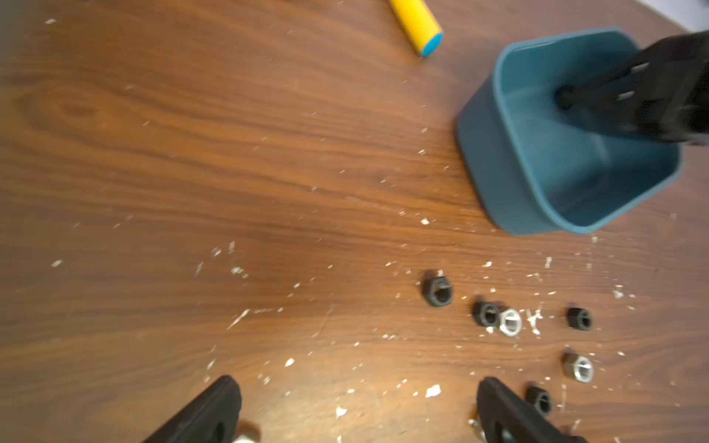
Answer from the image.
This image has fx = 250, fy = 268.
In camera coordinates, the point at (x=394, y=304) has a depth of 9in.
Along the camera's viewing axis, the point at (x=473, y=300) is 10in out.
Comparing the point at (x=448, y=88) with the point at (x=438, y=294), the object at greater depth is the point at (x=448, y=88).
The estimated depth of the point at (x=535, y=30) from the camera is 13in.
Measured from the camera, the point at (x=418, y=173) is 10in away.
The camera depth at the point at (x=368, y=64) is 10in.
